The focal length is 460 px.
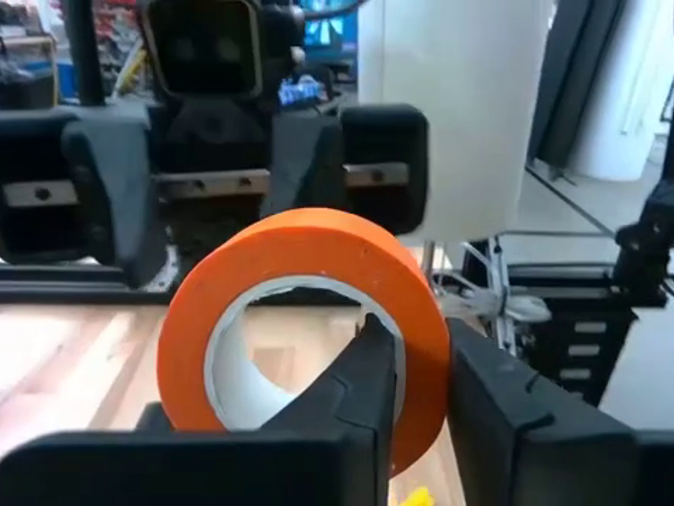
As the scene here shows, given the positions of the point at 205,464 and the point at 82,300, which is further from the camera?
the point at 82,300

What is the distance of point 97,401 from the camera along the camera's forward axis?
0.44 m

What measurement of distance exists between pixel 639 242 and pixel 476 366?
2.034 feet

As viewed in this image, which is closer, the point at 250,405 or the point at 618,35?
the point at 250,405

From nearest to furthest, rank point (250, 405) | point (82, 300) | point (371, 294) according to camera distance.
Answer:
point (371, 294)
point (250, 405)
point (82, 300)

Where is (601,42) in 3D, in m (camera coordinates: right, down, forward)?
(2.107, -1.676, 3.442)

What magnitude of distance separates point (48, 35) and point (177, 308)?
14.866 ft

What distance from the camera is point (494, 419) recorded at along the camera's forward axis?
0.213 ft

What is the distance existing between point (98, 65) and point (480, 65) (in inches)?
31.21

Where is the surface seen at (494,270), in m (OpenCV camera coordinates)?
(0.187, 0.021, 0.525)

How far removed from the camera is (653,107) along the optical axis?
3.52m

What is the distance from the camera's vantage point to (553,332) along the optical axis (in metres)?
0.59

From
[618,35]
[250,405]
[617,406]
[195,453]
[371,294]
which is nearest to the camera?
[195,453]

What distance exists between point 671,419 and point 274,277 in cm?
189.8

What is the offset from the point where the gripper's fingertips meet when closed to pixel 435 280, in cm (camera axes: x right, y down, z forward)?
(10.3, 1.4, 44.7)

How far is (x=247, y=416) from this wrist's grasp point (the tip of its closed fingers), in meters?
0.04

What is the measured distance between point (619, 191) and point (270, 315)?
4.18m

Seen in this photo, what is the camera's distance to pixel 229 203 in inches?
8.58

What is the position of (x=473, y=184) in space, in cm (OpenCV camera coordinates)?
(11.2, -5.5, 36.3)

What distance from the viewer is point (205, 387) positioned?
100mm

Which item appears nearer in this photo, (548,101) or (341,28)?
(341,28)

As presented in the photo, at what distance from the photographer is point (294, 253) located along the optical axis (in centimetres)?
9.3

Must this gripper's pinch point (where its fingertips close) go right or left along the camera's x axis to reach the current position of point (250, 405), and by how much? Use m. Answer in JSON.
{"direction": "left", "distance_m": 0.041}

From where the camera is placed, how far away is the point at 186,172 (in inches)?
8.22

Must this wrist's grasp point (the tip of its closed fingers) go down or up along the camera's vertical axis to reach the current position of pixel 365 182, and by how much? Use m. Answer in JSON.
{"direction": "up", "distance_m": 0.052}

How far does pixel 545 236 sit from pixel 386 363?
3081 millimetres

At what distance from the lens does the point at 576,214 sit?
3.26 m
